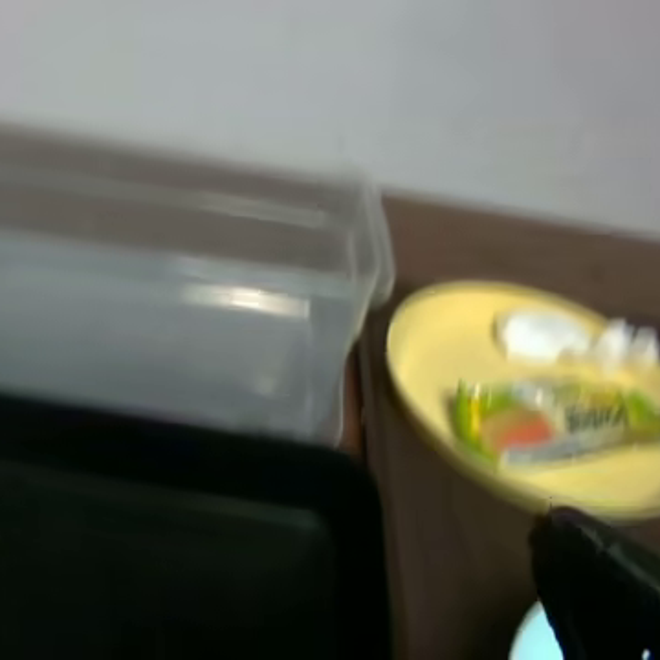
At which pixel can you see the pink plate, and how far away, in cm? no pink plate in view
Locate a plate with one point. 626,468
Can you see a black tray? yes
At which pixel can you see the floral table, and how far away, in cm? not found
